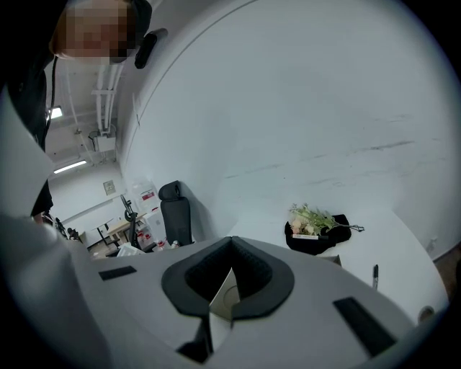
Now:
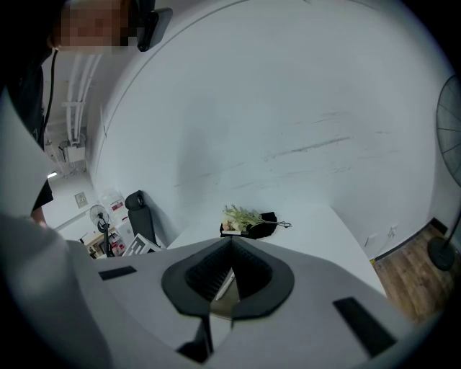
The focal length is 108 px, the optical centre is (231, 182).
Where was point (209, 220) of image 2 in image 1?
[265, 219]
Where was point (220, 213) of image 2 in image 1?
[283, 212]
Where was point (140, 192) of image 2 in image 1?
[177, 182]
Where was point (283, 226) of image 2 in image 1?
[357, 230]
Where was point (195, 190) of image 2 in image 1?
[254, 184]
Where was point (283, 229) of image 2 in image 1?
[357, 233]
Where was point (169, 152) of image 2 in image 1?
[224, 137]
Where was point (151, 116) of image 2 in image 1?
[200, 97]
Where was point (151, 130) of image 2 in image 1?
[199, 112]
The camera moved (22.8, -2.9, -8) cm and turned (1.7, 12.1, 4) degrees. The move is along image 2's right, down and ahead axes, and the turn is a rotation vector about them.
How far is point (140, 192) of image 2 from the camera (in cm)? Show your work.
Match in image 1: (177, 182)
Lens distortion: too large to triangulate
Depth by eye: about 90.4 cm
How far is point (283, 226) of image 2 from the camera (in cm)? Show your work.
Match in image 1: (357, 230)
Lens distortion: too large to triangulate
Depth by eye: about 45.7 cm
